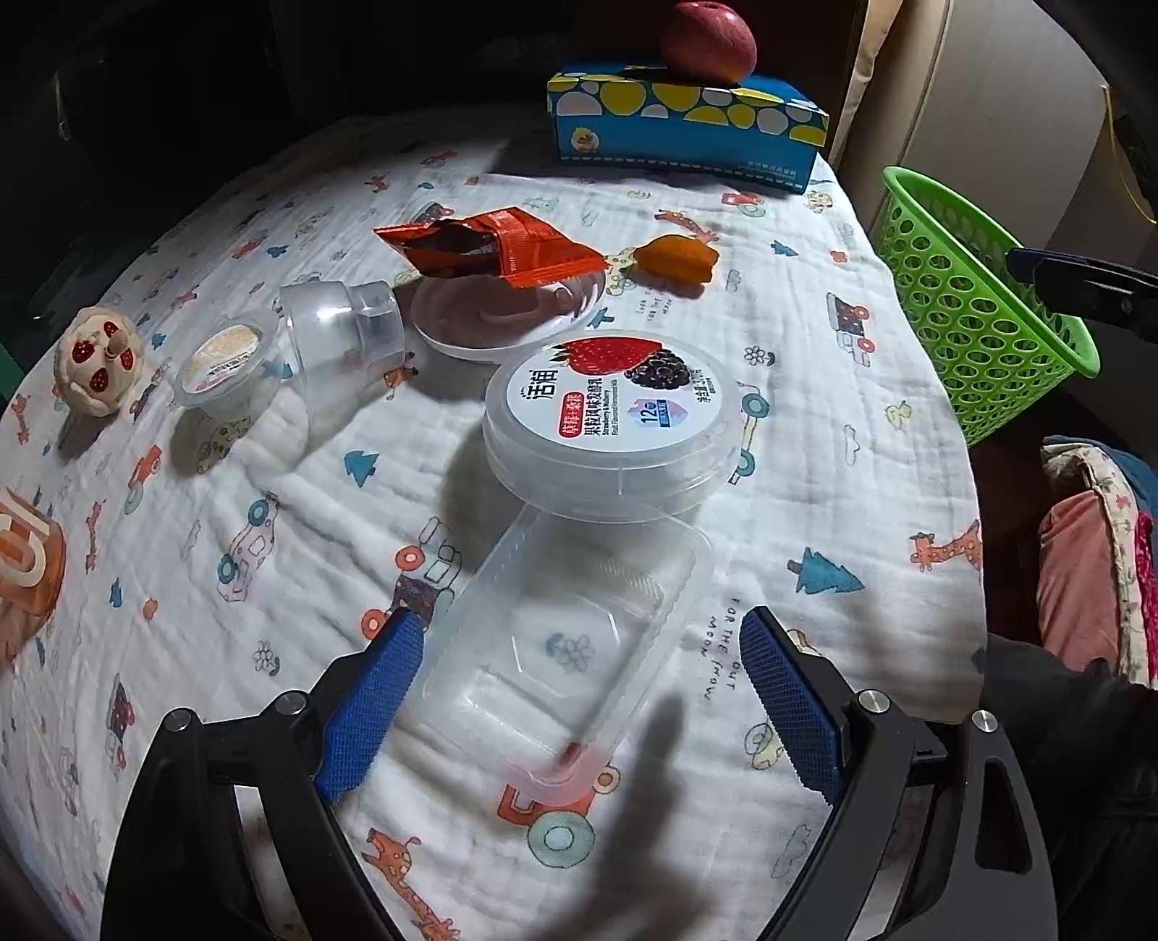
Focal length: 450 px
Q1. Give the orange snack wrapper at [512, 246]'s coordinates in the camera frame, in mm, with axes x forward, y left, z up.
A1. (159, 26, 100)

